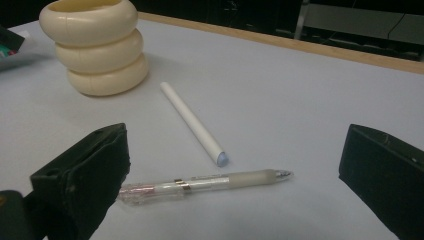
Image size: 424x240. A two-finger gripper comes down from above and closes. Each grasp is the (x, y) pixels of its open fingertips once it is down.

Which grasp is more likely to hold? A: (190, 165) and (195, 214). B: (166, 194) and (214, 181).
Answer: A

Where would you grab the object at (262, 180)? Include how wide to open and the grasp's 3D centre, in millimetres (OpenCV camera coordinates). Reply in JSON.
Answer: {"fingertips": [[193, 162], [200, 217]], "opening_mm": 51, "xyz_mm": [-12, 55, 176]}

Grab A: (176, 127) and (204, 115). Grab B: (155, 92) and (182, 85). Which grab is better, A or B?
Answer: A

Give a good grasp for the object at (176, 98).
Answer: [[173, 123], [202, 113]]

